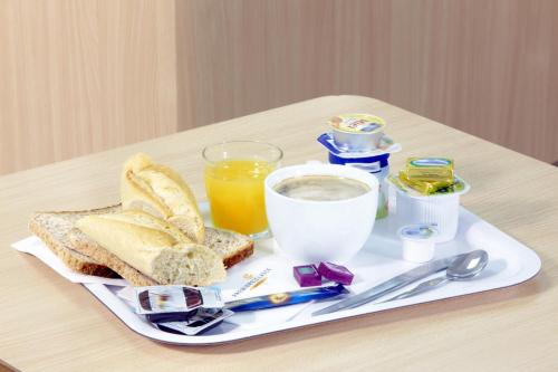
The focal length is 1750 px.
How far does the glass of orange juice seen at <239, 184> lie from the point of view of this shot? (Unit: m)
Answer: Along the camera's viewing axis, the glass of orange juice seen at <239, 184> is 1.66 m out.
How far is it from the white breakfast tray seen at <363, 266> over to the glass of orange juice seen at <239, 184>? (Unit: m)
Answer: The distance separating the white breakfast tray seen at <363, 266> and the glass of orange juice seen at <239, 184> is roughly 0.15 m.
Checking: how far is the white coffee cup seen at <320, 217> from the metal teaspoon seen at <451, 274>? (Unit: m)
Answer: The 3D distance between the white coffee cup seen at <320, 217> and the metal teaspoon seen at <451, 274> comes to 0.13 m.
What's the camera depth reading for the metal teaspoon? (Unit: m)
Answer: The depth of the metal teaspoon is 1.57 m.
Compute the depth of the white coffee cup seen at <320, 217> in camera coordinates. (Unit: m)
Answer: From where the picture was taken, the white coffee cup seen at <320, 217> is about 1.56 m away.
